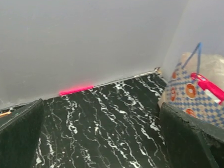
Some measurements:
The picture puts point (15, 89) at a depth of 72.6 cm.
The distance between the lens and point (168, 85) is 75.0 cm.
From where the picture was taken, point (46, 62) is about 72.2 cm away.
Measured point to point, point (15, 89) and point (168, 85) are 58.7 cm apart.
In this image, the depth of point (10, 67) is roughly 66.4 cm.
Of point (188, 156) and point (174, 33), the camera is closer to point (188, 156).
